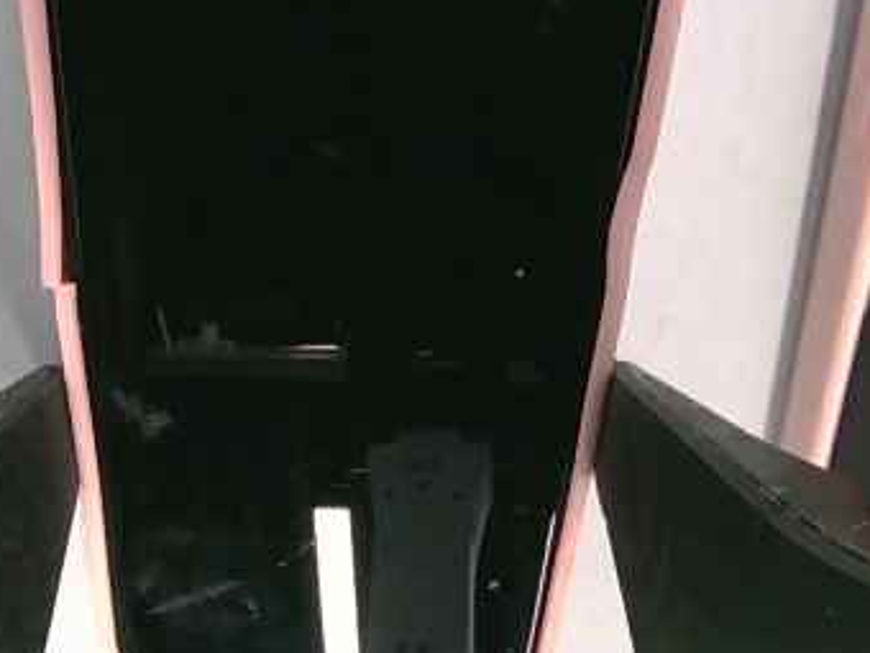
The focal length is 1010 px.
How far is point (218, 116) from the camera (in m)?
0.121
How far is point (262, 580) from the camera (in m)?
0.155
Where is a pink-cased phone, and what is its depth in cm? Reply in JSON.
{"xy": [356, 80], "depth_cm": 11.9}
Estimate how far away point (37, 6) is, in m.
0.113
